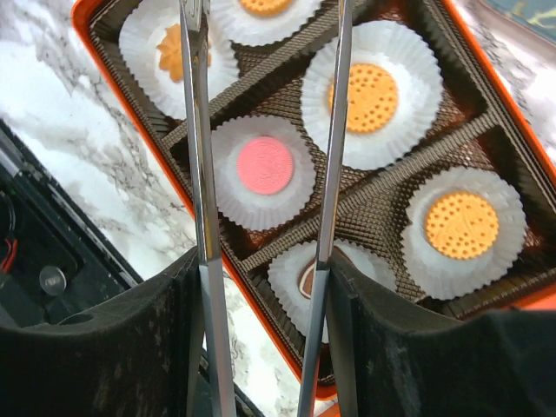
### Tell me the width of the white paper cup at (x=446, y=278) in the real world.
Roughly 3.3 in

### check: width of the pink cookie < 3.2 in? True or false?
True

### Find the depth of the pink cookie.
Roughly 10.3 in

